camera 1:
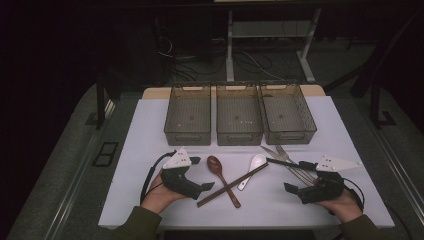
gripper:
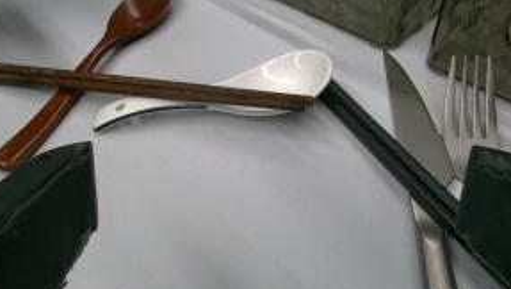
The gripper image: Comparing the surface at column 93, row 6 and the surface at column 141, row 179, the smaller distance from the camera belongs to the surface at column 141, row 179.
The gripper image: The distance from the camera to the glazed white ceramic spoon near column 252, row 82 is 21.2 cm.
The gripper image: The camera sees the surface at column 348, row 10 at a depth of 23.8 cm.
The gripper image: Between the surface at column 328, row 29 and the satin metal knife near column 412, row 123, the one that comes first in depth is the satin metal knife near column 412, row 123.
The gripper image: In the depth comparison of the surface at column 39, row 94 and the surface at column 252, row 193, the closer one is the surface at column 252, row 193.
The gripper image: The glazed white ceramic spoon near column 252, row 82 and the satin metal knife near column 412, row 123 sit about 8.5 cm from each other.
